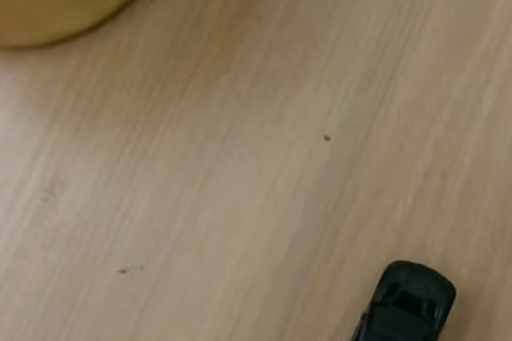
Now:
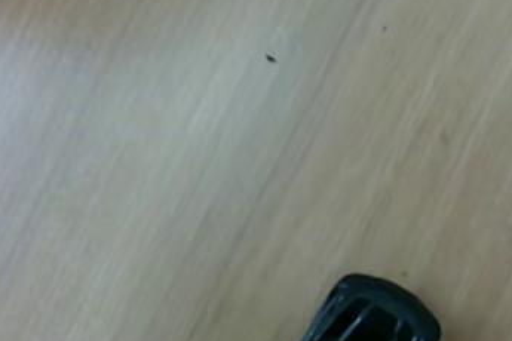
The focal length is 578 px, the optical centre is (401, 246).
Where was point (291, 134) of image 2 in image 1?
[345, 183]
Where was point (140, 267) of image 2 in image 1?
[249, 279]
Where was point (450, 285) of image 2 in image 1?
[457, 267]
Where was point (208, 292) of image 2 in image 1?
[297, 290]
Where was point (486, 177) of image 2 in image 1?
[472, 197]
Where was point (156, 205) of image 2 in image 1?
[258, 237]
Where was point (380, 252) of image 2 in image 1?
[410, 251]
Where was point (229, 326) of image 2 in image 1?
[313, 311]
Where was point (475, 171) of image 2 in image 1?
[465, 194]
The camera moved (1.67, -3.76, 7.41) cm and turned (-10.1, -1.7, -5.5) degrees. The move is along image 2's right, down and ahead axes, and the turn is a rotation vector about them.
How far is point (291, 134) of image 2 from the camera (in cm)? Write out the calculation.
In image 1: (345, 183)
Lens distortion: small
Corrected for the turn = (345, 183) rotated by (10.1, 1.7, 5.5) degrees = (372, 73)
Disparity in x = 372 - 291 = 81 px
Pixels from centre = 372 - 401 = -29 px
Depth = (focal length × move right - pixels from centre × move ahead) / disparity = (578 × 1.67 - (-29) × 7.41) / 81 = (965.26 - (-214.89)) / 81 = 1180.15 / 81 = 14.6 cm
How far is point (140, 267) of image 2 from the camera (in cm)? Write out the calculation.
In image 1: (249, 279)
Lens distortion: small
Corrected for the turn = (249, 279) rotated by (10.1, 1.7, 5.5) degrees = (269, 163)
Disparity in x = 269 - 140 = 129 px
Pixels from centre = 269 - 401 = -132 px
Depth = (focal length × move right - pixels from centre × move ahead) / disparity = (578 × 1.67 - (-132) × 7.41) / 129 = (965.26 - (-978.12)) / 129 = 1943.38 / 129 = 15.1 cm
